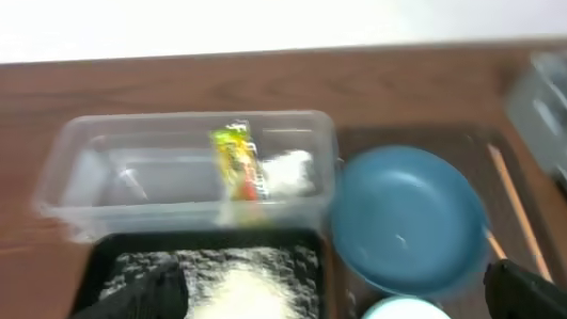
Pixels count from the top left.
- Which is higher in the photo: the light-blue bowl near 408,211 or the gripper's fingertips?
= the light-blue bowl near 408,211
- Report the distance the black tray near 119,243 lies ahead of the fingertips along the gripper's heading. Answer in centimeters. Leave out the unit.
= 25.3
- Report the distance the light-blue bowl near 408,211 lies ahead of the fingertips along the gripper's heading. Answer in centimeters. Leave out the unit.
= 33.1
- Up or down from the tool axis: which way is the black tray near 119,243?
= down
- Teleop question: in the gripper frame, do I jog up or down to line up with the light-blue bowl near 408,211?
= down
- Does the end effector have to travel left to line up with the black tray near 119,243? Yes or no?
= yes
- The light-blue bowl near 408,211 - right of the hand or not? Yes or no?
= yes
